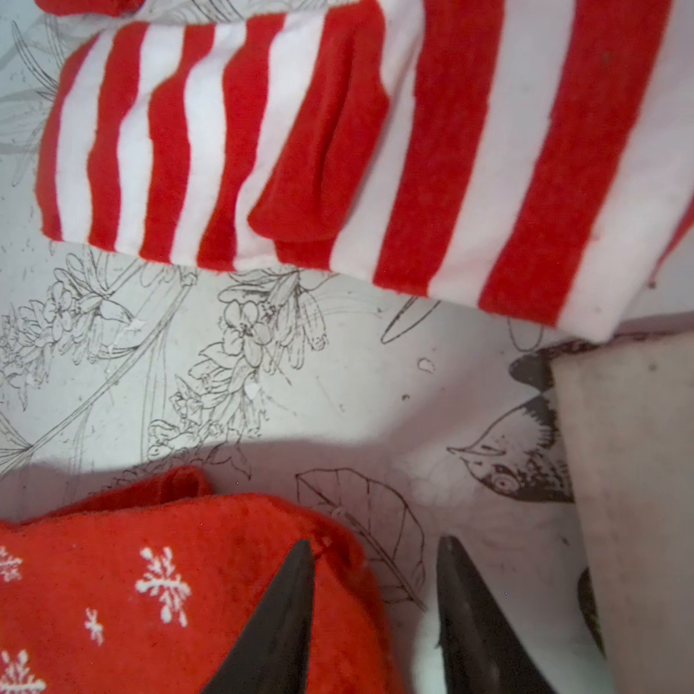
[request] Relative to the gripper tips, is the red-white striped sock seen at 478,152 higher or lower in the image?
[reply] higher
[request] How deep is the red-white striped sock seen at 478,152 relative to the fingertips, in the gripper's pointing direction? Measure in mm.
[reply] roughly 33 millimeters
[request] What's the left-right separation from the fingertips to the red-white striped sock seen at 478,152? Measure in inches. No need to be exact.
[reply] right by 1 inch
